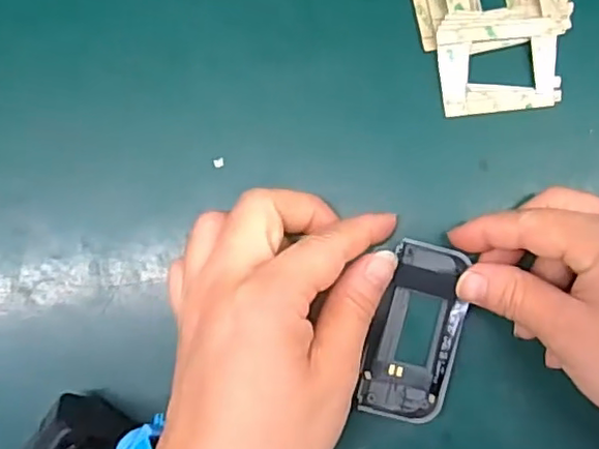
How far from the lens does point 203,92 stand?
11.95 inches

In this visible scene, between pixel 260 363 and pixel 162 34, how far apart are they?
0.17 metres

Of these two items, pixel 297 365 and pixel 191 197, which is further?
pixel 191 197

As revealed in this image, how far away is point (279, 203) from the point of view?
10.21 inches

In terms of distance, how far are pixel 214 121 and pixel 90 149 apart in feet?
0.19

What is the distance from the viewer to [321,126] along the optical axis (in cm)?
29.2

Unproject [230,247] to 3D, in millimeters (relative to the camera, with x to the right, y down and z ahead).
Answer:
(-24, 8, 249)

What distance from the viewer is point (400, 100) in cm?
28.7

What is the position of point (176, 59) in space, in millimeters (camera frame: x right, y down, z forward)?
(-54, -77, 309)

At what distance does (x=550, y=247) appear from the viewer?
0.23 meters

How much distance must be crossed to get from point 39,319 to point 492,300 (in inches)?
7.61

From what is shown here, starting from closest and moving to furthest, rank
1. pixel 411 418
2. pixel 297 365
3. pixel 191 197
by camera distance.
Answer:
pixel 297 365
pixel 411 418
pixel 191 197

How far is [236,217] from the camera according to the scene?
25.7 cm

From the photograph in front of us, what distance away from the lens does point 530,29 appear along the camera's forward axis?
273mm

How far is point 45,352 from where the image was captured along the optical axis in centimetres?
30.2

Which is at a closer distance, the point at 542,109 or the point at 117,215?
the point at 542,109

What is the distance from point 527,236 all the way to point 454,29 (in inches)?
4.13

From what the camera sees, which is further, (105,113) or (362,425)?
(105,113)

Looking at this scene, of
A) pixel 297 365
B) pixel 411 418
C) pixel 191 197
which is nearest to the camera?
pixel 297 365

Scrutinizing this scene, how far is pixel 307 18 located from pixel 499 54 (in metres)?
0.09

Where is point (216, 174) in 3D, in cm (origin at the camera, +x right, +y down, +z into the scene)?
(-3.4, -2.3, 29.6)

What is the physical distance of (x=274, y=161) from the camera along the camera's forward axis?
0.960ft

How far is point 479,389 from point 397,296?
57 mm
